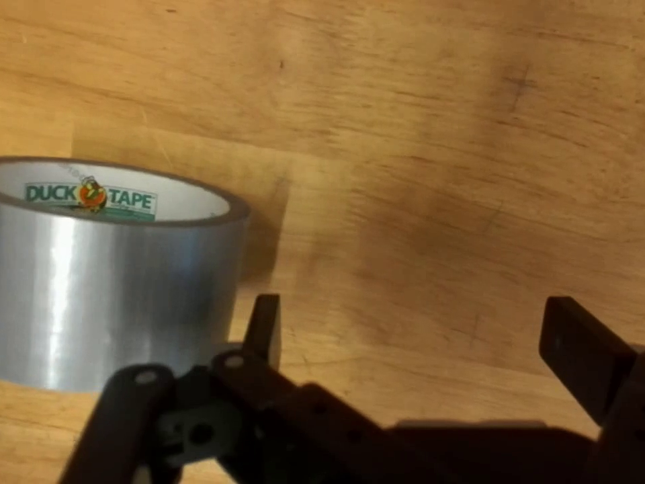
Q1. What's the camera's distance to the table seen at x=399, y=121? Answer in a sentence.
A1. The z-distance from the camera to the table seen at x=399, y=121 is 19.5 centimeters.

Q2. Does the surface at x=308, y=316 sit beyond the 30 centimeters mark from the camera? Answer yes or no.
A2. No.

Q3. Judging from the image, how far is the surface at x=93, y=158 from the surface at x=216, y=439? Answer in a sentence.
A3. Measured point to point, the surface at x=93, y=158 and the surface at x=216, y=439 are 14.3 centimeters apart.

